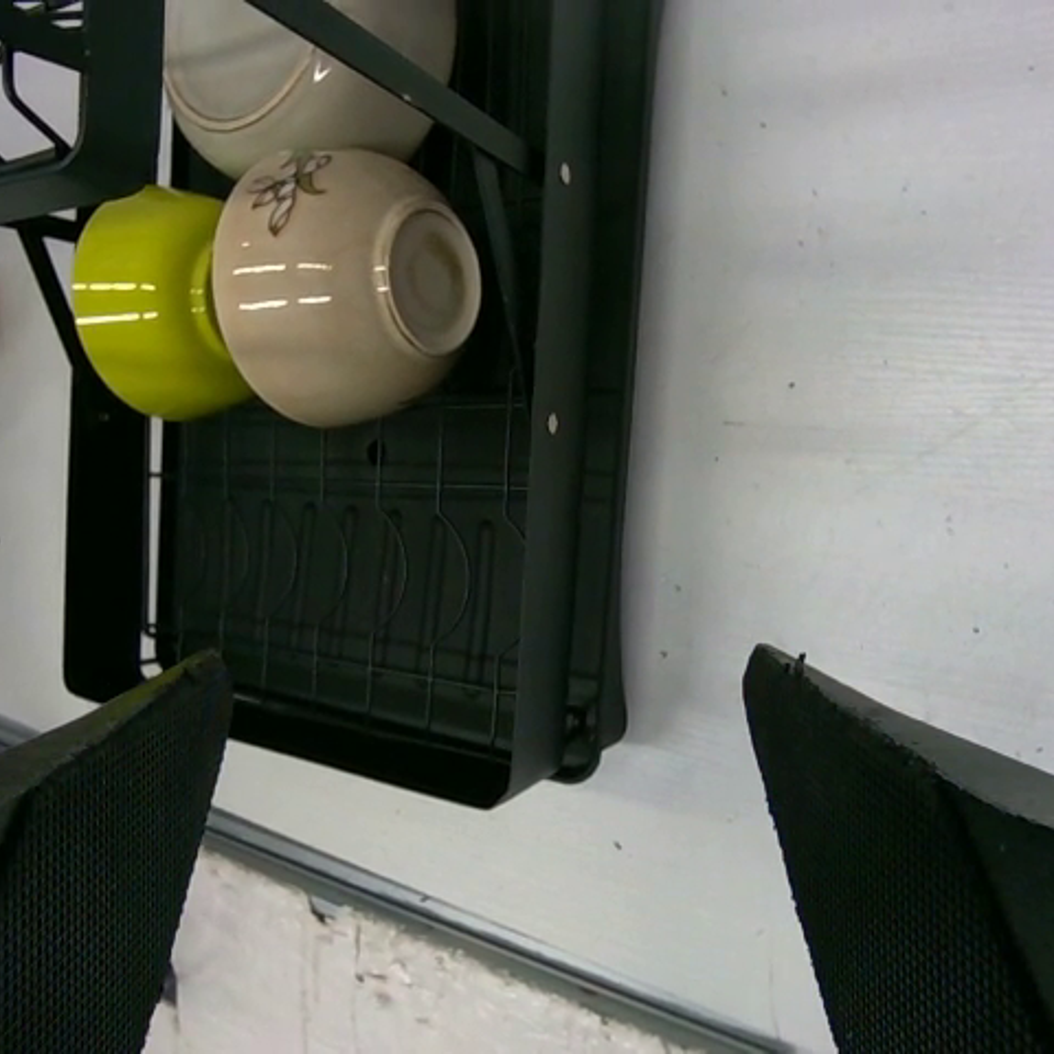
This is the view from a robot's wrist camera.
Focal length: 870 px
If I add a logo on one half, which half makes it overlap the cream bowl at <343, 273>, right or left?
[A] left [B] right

[A] left

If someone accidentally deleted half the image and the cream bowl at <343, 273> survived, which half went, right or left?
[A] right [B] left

[A] right

